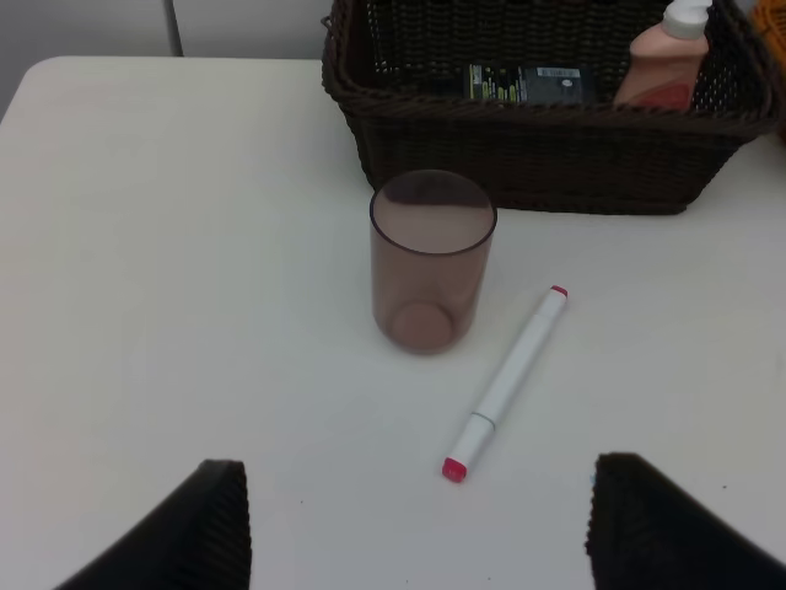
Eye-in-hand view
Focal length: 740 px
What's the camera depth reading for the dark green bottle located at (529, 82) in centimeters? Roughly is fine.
56

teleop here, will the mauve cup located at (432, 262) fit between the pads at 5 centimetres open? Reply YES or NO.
NO

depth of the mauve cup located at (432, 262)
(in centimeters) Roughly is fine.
38

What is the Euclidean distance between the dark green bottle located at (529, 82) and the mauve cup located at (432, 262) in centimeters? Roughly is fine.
24

